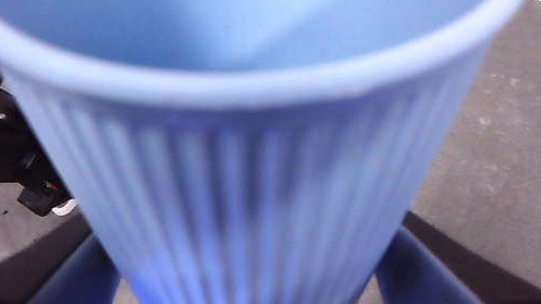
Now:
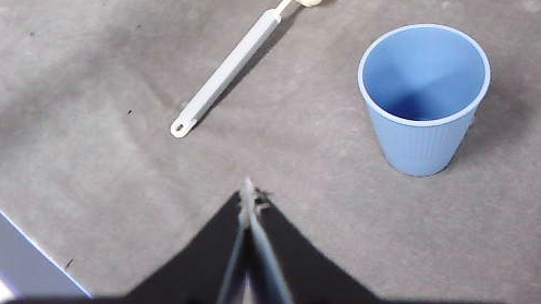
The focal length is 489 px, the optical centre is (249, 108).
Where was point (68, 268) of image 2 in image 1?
out of view
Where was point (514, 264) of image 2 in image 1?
out of view
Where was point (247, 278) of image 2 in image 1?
on the gripper
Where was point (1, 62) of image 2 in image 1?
out of view
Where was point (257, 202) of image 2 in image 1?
on the gripper
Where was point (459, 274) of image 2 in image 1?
out of view
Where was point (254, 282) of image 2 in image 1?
on the gripper
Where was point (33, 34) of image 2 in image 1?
out of view
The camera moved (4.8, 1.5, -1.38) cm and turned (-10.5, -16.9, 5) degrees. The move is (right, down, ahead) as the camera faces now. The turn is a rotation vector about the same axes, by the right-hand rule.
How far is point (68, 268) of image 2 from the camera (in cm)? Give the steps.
In image 1: out of view, so can't triangulate
Depth by eye ≈ 43.4 cm
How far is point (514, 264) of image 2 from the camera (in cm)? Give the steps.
In image 1: out of view, so can't triangulate
Depth by eye ≈ 35.0 cm
